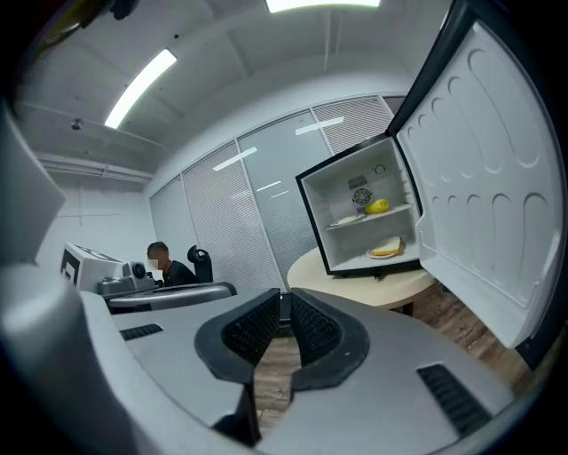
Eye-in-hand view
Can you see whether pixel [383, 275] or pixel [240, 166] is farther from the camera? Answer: pixel [240, 166]
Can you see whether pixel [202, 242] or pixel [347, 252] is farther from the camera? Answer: pixel [202, 242]
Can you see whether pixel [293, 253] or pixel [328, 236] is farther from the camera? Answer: pixel [293, 253]
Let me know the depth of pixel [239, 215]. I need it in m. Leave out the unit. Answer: 1.72
